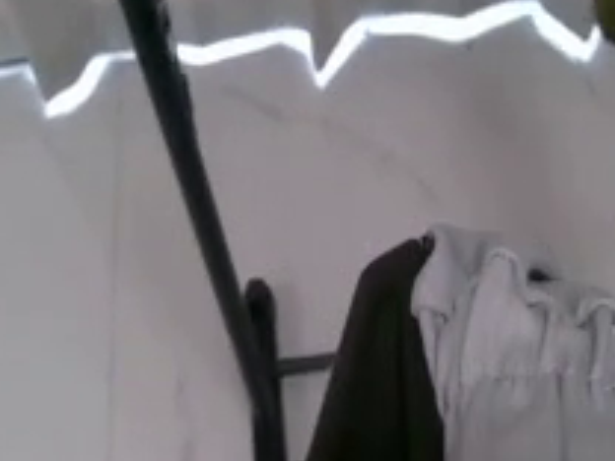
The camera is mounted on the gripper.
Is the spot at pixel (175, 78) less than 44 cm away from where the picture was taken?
no

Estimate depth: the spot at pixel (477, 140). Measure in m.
1.387 m

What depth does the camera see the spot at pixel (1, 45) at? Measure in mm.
1485 mm

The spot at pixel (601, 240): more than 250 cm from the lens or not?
no

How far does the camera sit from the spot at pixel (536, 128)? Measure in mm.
1389 mm

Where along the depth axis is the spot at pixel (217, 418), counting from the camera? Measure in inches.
44.4 in

